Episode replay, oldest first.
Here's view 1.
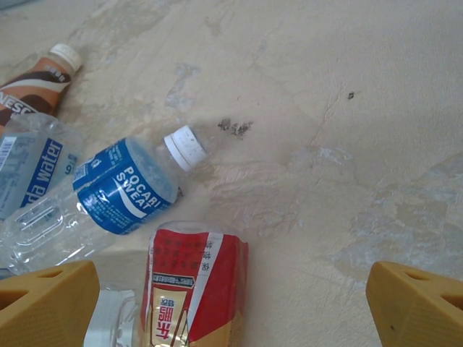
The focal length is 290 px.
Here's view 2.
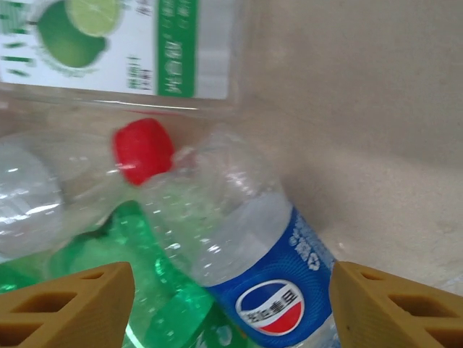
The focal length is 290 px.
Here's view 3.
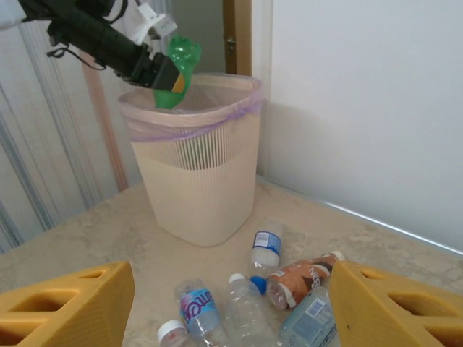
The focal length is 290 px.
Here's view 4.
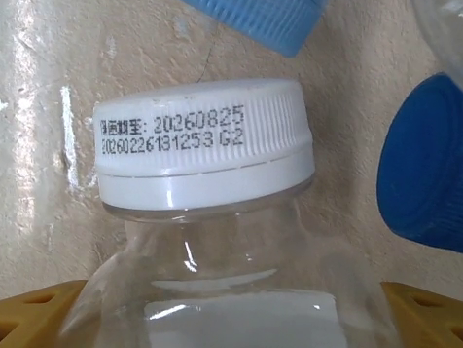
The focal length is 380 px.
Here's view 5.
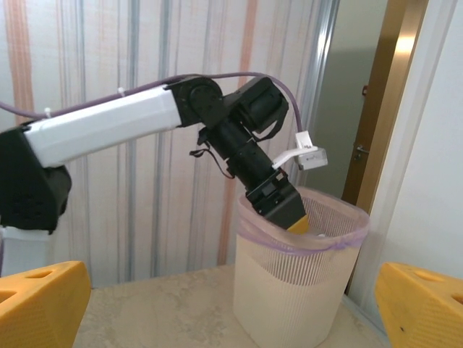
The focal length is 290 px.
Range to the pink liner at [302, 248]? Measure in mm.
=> 491 mm
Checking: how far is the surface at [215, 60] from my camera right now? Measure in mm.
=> 762 mm
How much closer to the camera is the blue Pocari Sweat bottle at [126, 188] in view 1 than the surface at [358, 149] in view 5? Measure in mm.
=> 1863 mm
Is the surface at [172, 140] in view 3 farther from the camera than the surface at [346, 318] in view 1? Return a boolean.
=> true
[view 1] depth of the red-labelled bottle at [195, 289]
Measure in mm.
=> 151 mm
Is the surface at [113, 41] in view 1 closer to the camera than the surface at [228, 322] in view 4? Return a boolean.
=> false
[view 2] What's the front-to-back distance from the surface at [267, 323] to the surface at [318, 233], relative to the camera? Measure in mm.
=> 48 mm
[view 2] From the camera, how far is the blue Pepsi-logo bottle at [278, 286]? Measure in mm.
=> 108 mm
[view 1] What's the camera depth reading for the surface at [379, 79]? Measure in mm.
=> 229 mm
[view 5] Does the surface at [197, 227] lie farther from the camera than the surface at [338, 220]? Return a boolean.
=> true
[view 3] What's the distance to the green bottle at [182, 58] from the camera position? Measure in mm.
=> 481 mm
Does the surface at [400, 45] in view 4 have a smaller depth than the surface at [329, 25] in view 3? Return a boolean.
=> true
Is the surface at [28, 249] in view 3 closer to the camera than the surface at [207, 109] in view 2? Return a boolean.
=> false
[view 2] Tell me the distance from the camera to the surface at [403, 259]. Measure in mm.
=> 154 mm
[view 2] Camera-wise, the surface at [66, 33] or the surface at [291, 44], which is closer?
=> the surface at [66, 33]
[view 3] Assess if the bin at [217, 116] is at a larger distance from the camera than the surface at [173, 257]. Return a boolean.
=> false
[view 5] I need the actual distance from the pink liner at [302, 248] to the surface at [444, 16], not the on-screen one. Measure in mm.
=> 608 mm
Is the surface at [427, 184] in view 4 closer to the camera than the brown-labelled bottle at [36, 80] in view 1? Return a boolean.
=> true
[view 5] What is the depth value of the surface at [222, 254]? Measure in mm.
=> 971 mm
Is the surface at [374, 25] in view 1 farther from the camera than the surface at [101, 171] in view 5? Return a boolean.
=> false
